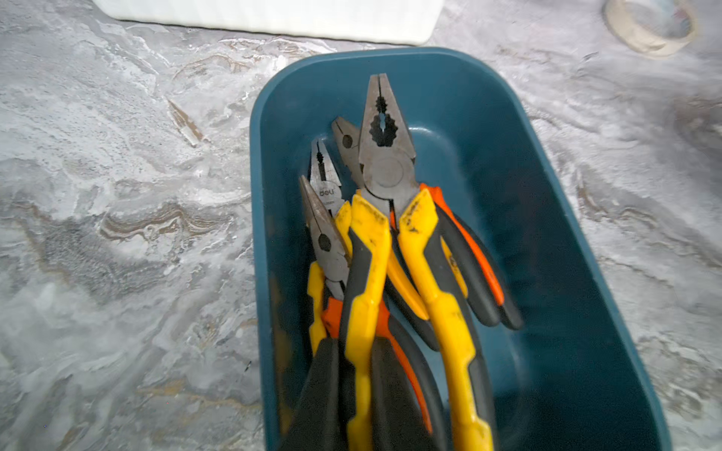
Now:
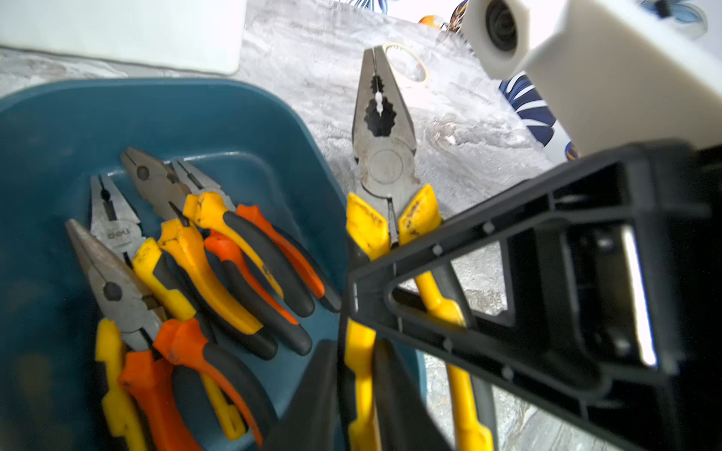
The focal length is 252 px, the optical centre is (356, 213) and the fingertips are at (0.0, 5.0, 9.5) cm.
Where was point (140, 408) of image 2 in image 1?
[332, 346]
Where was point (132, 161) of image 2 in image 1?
[340, 129]
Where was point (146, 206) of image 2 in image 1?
[345, 172]
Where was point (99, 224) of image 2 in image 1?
[315, 182]
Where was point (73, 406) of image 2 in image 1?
[293, 324]
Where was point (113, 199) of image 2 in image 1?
[324, 161]
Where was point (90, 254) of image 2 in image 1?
[313, 207]
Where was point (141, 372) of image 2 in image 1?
[337, 318]
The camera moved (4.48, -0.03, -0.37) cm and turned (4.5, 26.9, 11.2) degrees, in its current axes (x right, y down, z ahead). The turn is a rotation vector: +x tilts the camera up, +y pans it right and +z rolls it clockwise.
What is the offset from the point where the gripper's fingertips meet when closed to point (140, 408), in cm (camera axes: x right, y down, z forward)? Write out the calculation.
Match in image 1: (332, 346)
Lens distortion: small
With the camera's turn undone = (332, 346) rotated by (-4.5, -26.9, -11.2) degrees = (229, 411)
Parallax in x = 229 - 140 = 89 px
Pixels from centre = 229 - 356 = -127 px
Depth = (focal length × move right - pixels from centre × move ahead) / parallax = (252 × 4.48 - (-127) × (-0.37)) / 89 = (1128.96 - 46.99) / 89 = 1081.97 / 89 = 12.2 cm
Right of the camera ≈ -10.5 cm
Down from the camera ≈ 8.9 cm
Offset = (right, down, depth) - fingertips = (-10.5, 8.9, 12.2) - (0.0, 5.0, 9.5) = (-10.5, 3.9, 2.7) cm
Between the fingers? no
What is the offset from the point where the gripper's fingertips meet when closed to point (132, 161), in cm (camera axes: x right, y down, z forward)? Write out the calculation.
Match in image 1: (340, 129)
Lens distortion: small
With the camera's turn undone = (340, 129) rotated by (-4.5, -26.9, -11.2) degrees = (192, 156)
Parallax in x = 192 - 132 = 60 px
Pixels from centre = 192 - 356 = -164 px
Depth = (focal length × move right - pixels from centre × move ahead) / parallax = (252 × 4.48 - (-164) × (-0.37)) / 60 = (1128.96 - 60.68) / 60 = 1068.28 / 60 = 17.8 cm
Right of the camera ≈ -15.9 cm
Down from the camera ≈ -3.4 cm
Offset = (right, down, depth) - fingertips = (-15.9, -3.4, 17.8) - (0.0, 5.0, 9.5) = (-15.9, -8.4, 8.3) cm
Between the fingers? no
